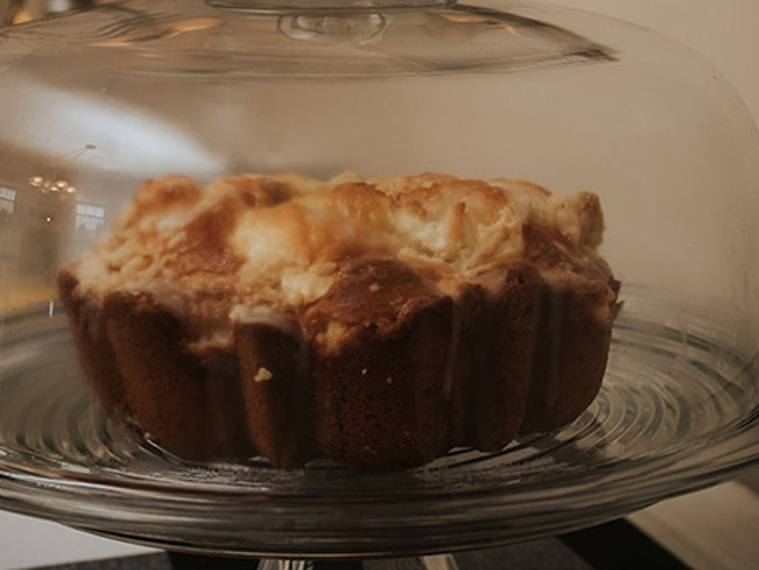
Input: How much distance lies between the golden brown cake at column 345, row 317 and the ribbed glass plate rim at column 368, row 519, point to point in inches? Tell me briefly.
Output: Roughly 3.5 in in a straight line.
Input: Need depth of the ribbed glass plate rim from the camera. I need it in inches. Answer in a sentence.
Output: Its depth is about 18.8 in.
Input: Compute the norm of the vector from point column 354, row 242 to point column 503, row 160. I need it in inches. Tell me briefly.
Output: Somewhere around 3.1 in.
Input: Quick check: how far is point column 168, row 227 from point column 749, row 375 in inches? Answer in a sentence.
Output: My estimate is 8.6 in.
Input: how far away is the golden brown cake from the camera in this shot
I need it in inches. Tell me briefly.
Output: Depth: 21.5 in.
